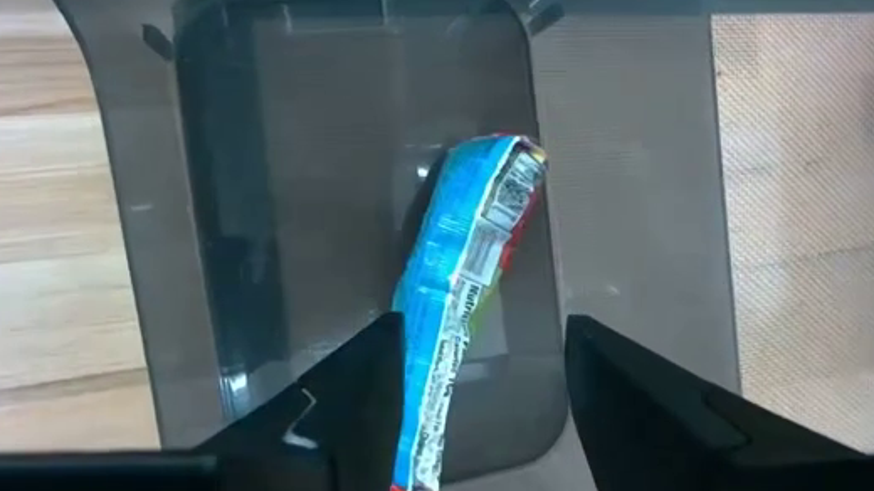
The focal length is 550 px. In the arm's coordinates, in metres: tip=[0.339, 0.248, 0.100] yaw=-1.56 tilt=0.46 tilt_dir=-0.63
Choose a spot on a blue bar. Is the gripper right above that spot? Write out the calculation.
Blue bar: pixel (458, 298)
Going straight down, the gripper lands at: (418, 310)
Error right in the picture ≈ 0.012 m
Error up in the picture ≈ 0.003 m
Picture right, in the arm's axes = (cos(yaw), sin(yaw)) = (cos(-1.56), sin(-1.56)) = (0.011, -1.000)
Picture up, in the arm's axes = (-sin(yaw), cos(yaw)) = (1.000, 0.011)
Move = error right × picture right + error up × picture up = 0.012 × (0.011, -1.000) + 0.003 × (1.000, 0.011) = (0.003, -0.012) m
New position = tip + move = (0.339, 0.248) + (0.003, -0.012) = (0.342, 0.236) m
Length of the move = √(0.003² + (-0.012)²) = 0.012 m
Lined up (within 0.02 m)? 0.012 < 0.02, so yes
